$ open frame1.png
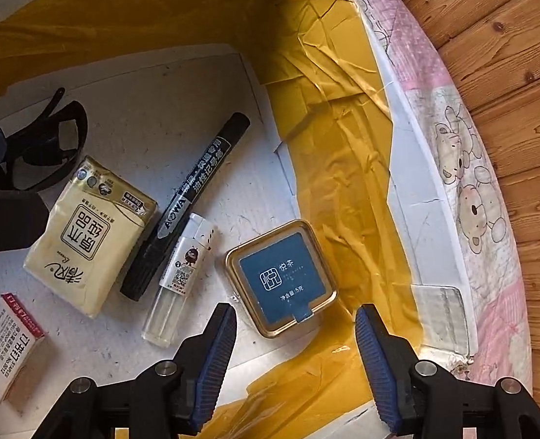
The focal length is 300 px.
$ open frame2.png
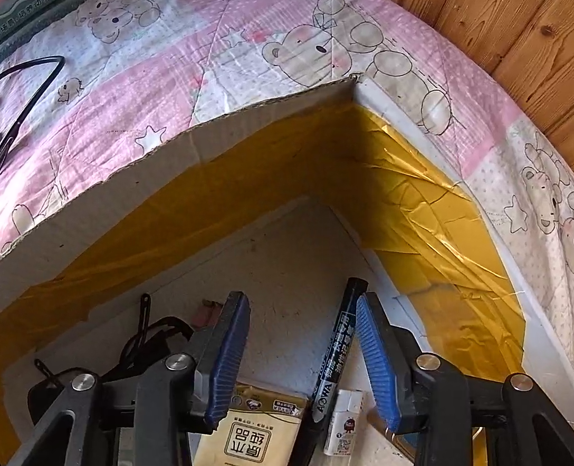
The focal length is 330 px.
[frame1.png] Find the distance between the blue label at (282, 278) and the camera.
14.2 centimetres
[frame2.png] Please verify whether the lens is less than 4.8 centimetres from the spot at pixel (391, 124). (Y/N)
N
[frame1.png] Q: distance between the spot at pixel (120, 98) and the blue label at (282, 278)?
16.1 centimetres
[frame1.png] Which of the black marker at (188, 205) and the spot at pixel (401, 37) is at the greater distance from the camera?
the spot at pixel (401, 37)
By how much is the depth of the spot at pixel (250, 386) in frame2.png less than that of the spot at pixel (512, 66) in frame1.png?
4.8 centimetres
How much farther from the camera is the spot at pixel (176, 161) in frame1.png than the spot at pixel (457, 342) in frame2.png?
2.6 centimetres
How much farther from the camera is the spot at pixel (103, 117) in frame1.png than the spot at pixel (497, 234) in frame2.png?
7.2 centimetres
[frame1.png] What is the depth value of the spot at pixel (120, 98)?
17.7 centimetres
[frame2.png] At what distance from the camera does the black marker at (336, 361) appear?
18.4 centimetres
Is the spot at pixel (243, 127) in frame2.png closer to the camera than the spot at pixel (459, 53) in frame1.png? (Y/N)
Y
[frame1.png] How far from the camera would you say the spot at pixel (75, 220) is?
13.6 centimetres
